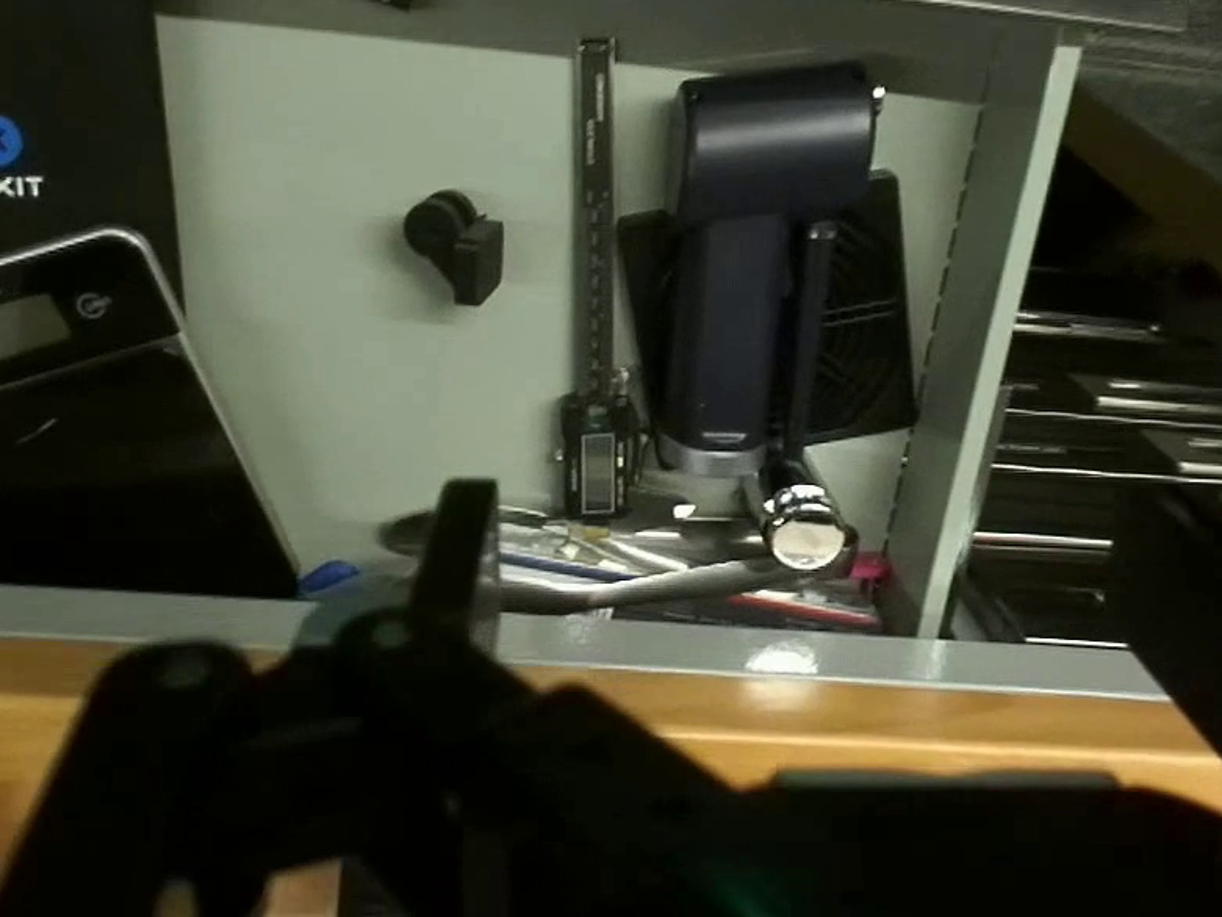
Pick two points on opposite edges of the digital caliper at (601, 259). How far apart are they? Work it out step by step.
Actual size ≈ 22.1 cm
Edges: (601, 38), (601, 520)
Apparent size = 520 − 38 = 482 px
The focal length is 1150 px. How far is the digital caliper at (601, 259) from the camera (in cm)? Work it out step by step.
Distance from the camera = focal length × actual size ÷ apparent size = 1150 × 22.1 ÷ 482 = 52.7 cm
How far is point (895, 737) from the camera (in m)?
0.447
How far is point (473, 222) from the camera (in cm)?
49.1
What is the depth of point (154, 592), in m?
0.526
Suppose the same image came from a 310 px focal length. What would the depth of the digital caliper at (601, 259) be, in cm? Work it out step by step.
Distance from the camera = focal length × actual size ÷ apparent size = 310 × 22.1 ÷ 482 = 14.2 cm
